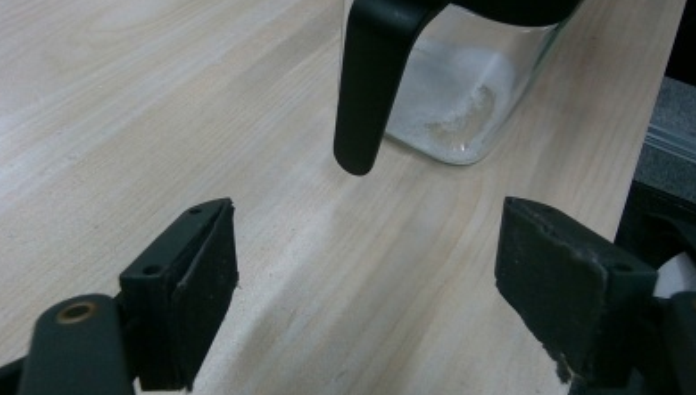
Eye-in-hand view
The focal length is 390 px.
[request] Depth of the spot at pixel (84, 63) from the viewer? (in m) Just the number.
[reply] 0.183
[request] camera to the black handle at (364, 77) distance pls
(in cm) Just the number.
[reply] 10.6
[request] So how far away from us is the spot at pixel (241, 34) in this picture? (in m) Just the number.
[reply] 0.203
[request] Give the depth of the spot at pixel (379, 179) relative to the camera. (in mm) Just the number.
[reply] 158
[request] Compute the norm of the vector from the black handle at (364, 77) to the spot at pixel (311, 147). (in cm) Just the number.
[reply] 6.2
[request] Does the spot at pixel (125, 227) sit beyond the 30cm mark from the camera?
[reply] no
